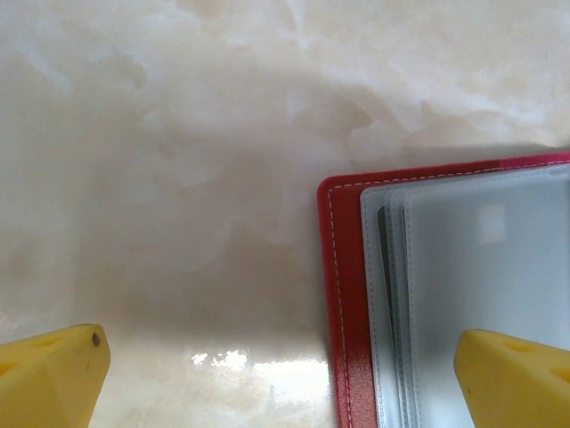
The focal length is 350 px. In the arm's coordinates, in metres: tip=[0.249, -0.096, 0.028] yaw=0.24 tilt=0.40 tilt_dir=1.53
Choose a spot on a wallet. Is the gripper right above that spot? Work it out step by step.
Wallet: at (438, 251)
Spot straight below the gripper: (275, 320)
Error right in the image ~ 0.050 m
Error up in the image ~ 0.023 m
Image right, in the arm's axes = (cos(yaw), sin(yaw)) = (cos(0.24), sin(0.24)) = (0.971, 0.238)
Image up, in the arm's axes = (-sin(yaw), cos(yaw)) = (-0.238, 0.971)
Move = error right * image right + error up * image up = 0.050 * (0.971, 0.238) + 0.023 * (-0.238, 0.971) = (0.043, 0.034) m
Target = tip + move = (0.249, -0.096) + (0.043, 0.034) = (0.292, -0.062) m
Length of the move = sqrt(0.043**2 + 0.034**2) = 0.055 m
Lined up (within 0.02 m)? 0.055 >= 0.02, so no
